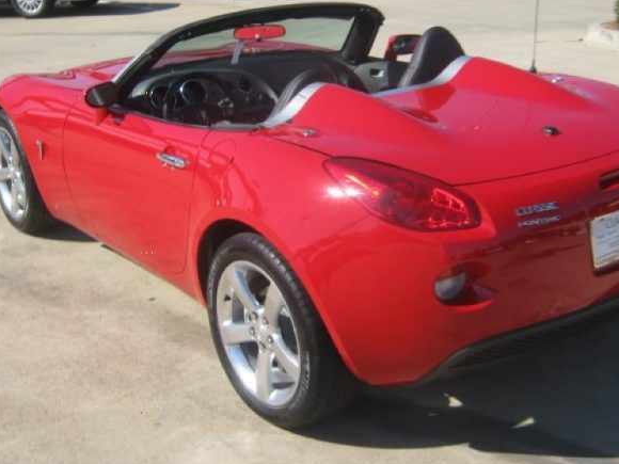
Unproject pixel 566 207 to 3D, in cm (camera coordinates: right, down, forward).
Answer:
(85, -8, 319)

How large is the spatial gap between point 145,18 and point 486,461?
42.0 ft

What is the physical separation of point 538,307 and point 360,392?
77cm

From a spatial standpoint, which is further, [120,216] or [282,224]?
[120,216]

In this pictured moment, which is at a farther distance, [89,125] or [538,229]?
[89,125]

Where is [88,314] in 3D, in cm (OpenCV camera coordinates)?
(-105, 39, 468)

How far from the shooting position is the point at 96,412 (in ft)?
12.5

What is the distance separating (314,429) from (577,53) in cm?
828

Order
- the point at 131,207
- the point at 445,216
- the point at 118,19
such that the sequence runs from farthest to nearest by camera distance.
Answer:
the point at 118,19 → the point at 131,207 → the point at 445,216

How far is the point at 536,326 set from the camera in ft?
10.4

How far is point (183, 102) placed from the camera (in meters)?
4.50

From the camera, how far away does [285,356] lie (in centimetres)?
350

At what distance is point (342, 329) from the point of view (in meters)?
3.17

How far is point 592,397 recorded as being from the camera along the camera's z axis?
12.3ft

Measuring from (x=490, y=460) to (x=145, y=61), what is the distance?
229cm

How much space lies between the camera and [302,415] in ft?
11.3

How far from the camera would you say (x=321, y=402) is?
3391 millimetres

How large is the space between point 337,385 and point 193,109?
66.2 inches

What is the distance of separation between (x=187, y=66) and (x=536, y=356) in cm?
210

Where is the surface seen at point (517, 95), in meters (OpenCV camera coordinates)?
(0.86, -0.57, 3.97)

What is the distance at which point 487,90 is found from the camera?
4057 mm

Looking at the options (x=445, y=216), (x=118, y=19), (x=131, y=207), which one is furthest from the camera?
(x=118, y=19)

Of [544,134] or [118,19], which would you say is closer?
[544,134]
